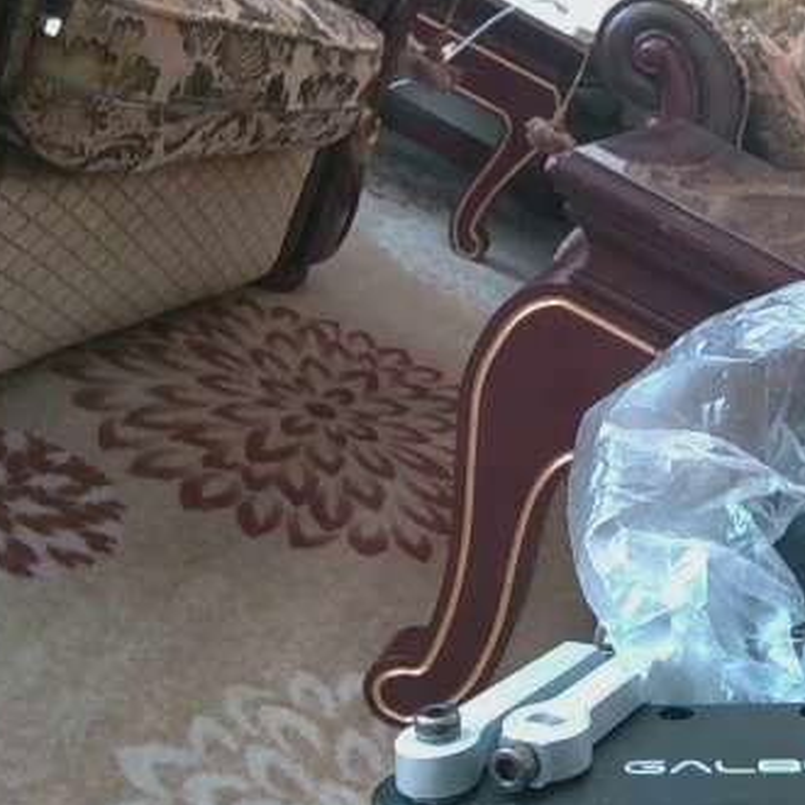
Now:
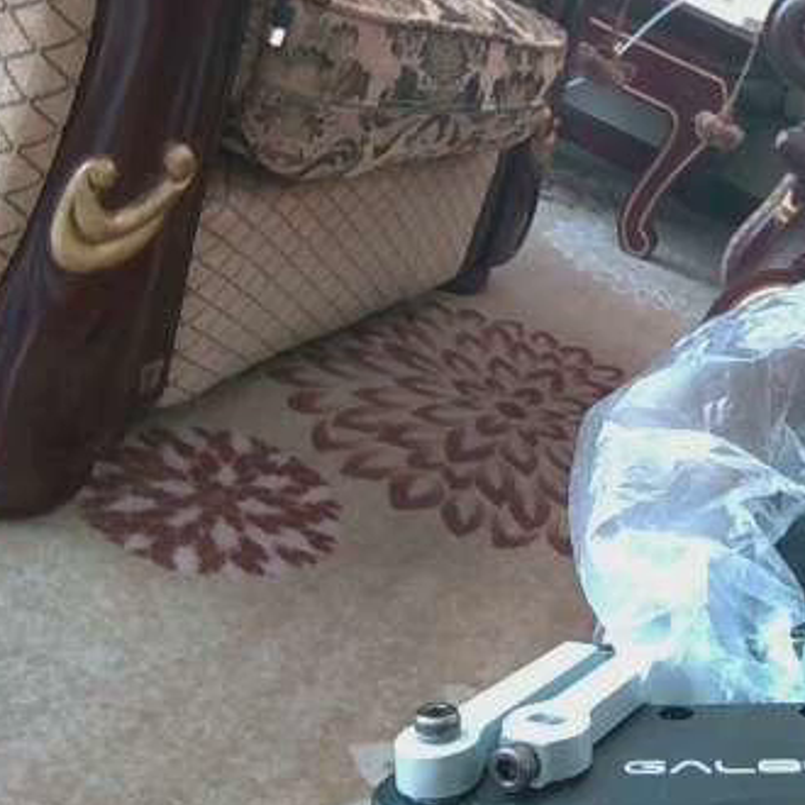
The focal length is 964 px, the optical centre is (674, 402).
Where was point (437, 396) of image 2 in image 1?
[241, 395]
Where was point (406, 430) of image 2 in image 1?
[203, 429]
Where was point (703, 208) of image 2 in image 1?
[545, 211]
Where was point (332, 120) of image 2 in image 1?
[117, 114]
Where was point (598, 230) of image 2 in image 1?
[429, 230]
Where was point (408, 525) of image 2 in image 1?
[199, 525]
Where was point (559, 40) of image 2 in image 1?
[375, 42]
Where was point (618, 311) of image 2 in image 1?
[443, 312]
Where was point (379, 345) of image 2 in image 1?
[181, 341]
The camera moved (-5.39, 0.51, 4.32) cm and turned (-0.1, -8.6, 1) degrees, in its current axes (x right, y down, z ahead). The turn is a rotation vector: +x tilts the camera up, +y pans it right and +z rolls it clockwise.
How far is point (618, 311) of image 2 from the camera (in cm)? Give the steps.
In image 1: (443, 312)
Lens distortion: small
With the camera's turn undone = (443, 312) rotated by (0.1, 8.6, -1) degrees = (590, 315)
Shift in x = 590 - 618 = -28 px
Pixels from centre = 590 - 674 = -84 px
Depth = (focal length * move right - pixels from centre * move ahead) / shift = (964 * (-5.39) - (-84) * 4.32) / (-28) = (-5195.96 - (-362.88)) / (-28) = -4833.08 / (-28) = 172.6 cm
